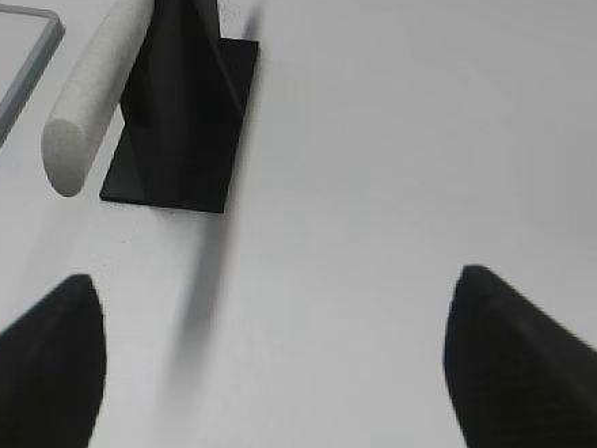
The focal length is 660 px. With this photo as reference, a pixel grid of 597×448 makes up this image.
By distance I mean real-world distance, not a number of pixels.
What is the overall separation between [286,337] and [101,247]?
126 millimetres

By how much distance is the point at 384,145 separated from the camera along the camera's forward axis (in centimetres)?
45.5

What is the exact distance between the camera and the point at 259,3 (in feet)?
1.748

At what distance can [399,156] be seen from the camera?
1.476 ft

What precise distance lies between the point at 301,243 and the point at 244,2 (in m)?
0.234

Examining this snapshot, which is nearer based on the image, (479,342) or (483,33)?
(479,342)

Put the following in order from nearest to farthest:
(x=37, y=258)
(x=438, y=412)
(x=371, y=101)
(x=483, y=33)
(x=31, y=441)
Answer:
(x=31, y=441)
(x=438, y=412)
(x=37, y=258)
(x=371, y=101)
(x=483, y=33)

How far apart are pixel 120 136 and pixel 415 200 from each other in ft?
0.666

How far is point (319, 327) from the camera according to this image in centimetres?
38.0

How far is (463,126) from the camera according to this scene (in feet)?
1.529

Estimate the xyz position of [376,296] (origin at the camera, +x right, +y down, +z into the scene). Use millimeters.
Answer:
(45, 42, 391)

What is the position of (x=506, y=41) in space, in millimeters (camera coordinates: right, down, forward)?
(162, -142, 516)

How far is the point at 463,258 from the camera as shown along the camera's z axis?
408 millimetres

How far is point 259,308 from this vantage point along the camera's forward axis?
0.384 metres

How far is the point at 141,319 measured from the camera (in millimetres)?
379

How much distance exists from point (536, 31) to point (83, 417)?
50.5cm

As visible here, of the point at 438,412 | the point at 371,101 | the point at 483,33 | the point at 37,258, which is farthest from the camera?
the point at 483,33

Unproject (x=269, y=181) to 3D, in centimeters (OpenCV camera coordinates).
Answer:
(-1.9, -2.8, 43.5)

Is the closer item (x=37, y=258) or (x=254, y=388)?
(x=254, y=388)

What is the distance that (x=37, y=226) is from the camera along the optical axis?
0.410 meters

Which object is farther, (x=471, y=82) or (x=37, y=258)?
(x=471, y=82)

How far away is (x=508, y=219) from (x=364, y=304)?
0.112 m

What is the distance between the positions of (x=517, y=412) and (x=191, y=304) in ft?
0.999
